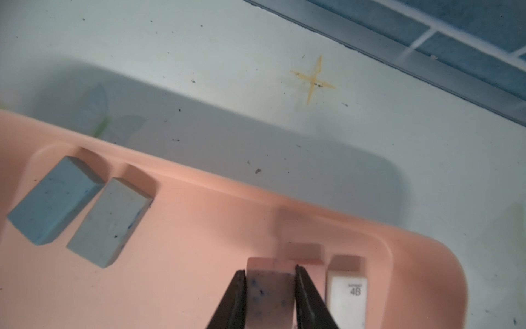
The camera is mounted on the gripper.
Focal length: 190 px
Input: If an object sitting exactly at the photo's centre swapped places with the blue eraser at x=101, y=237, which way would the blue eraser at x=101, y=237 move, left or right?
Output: right
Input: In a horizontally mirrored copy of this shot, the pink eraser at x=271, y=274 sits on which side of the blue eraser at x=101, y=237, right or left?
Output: left
